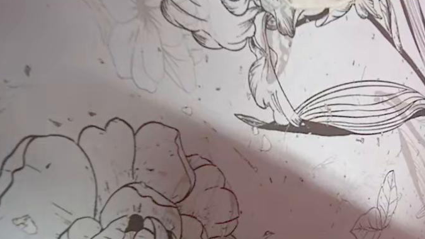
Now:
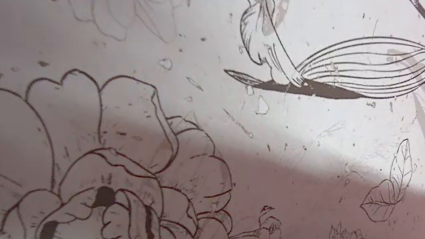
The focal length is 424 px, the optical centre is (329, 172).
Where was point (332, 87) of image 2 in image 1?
[326, 125]
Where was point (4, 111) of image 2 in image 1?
[61, 152]
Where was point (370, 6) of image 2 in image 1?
[359, 54]
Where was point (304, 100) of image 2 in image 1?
[301, 138]
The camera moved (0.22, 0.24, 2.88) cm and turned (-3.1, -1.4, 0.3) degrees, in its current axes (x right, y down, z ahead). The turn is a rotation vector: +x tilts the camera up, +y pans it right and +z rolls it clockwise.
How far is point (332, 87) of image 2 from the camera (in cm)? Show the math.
Same point in image 1: (326, 125)
Lens distortion: small, but non-square pixels can throw off triangulation
Estimated depth ~ 22.7 cm
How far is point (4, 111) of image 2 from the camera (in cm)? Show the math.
Same point in image 1: (61, 152)
Lens distortion: small
Corrected for the turn = (61, 152) rotated by (3.1, 1.4, -0.3) degrees = (74, 131)
Shift in x = 74 - 4 = 70 px
Pixels from centre = 74 - 329 = -255 px
Depth = (focal length * move right - pixels from centre * move ahead) / shift = (424 * 0.22 - (-255) * 2.88) / 70 = (93.28 - (-734.4)) / 70 = 827.68 / 70 = 11.8 cm
